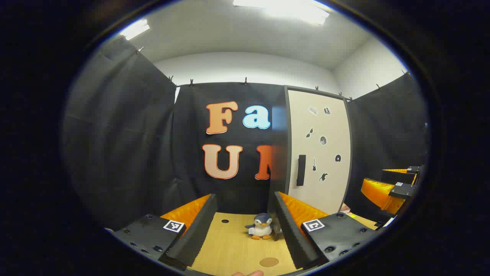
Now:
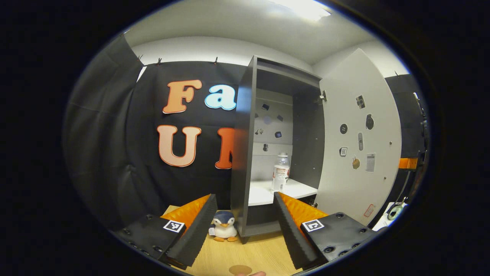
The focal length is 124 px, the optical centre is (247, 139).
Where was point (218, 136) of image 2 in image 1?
[257, 152]
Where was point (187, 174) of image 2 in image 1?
[229, 185]
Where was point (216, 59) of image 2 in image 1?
[246, 80]
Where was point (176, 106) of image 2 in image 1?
[218, 127]
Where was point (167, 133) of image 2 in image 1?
[212, 151]
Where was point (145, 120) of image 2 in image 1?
[189, 140]
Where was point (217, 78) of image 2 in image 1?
[250, 98]
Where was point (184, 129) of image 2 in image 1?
[227, 148]
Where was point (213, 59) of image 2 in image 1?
[243, 80]
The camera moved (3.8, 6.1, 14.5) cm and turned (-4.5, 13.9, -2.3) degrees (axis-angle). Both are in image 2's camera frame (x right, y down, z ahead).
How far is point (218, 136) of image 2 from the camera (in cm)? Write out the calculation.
Same point in image 1: (257, 152)
Lens distortion: small
With the camera's turn undone = (257, 152) rotated by (4.5, -13.9, 2.3) degrees = (226, 142)
Shift in x = 226 - 218 = 8 px, too small to triangulate
Depth by eye ≈ 77.4 cm
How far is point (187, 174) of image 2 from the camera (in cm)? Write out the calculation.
Same point in image 1: (229, 185)
Lens distortion: too large to triangulate
Depth by eye ≈ 70.9 cm
